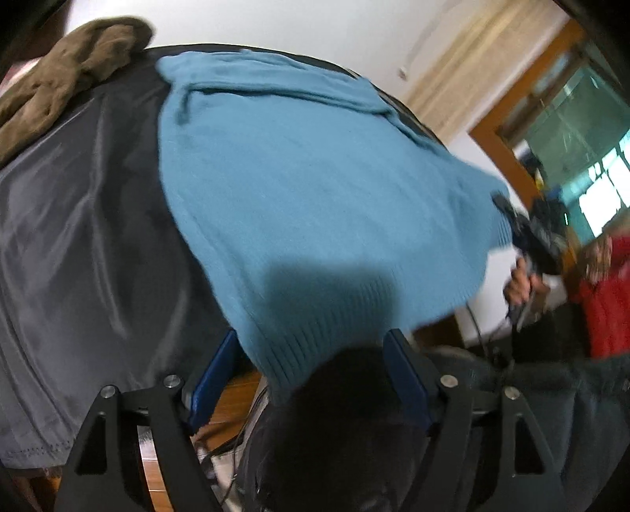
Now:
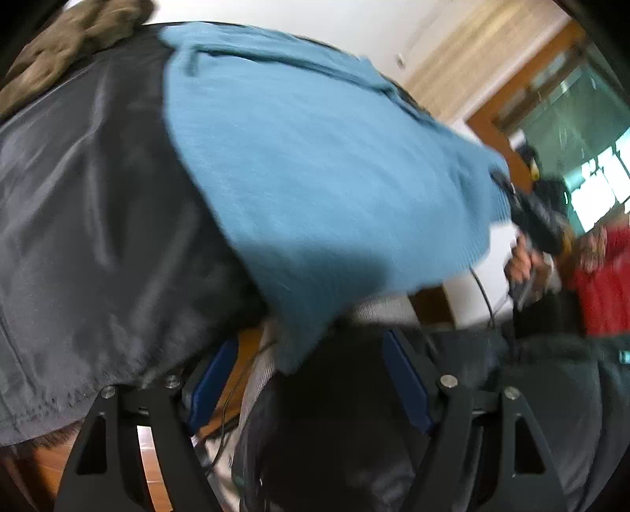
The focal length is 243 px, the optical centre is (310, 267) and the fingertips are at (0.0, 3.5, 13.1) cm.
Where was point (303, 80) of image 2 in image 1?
[298, 112]
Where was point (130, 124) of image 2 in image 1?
[129, 182]
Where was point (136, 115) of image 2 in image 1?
[133, 173]
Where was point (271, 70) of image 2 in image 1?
[264, 106]
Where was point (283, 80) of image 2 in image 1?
[277, 116]
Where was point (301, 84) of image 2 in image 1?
[295, 119]
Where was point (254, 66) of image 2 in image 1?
[247, 103]
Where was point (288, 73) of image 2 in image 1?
[282, 106]
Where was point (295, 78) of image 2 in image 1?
[289, 111]
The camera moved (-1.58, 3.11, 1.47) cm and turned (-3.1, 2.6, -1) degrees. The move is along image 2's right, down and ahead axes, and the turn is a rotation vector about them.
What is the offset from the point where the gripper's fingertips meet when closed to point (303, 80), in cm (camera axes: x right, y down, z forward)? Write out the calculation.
In image 1: (298, 112)
Lens distortion: too large to triangulate
Depth by eye ≈ 19.0 cm
Right of the camera ≈ -0.7 cm
Down from the camera ≈ -18.9 cm
Offset = (right, down, depth) − fingertips = (-0.7, -18.9, 19.0) − (0.0, 3.5, 13.1) = (-0.7, -22.4, 5.9) cm
Between the fingers? no
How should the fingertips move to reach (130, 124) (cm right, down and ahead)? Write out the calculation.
In image 1: (129, 182)
Lens distortion: too large to triangulate
Depth by eye ≈ 11.6 cm
Right of the camera ≈ -13.1 cm
Down from the camera ≈ -10.5 cm
Offset = (right, down, depth) − fingertips = (-13.1, -10.5, 11.6) − (0.0, 3.5, 13.1) = (-13.1, -14.0, -1.5) cm
Between the fingers? no
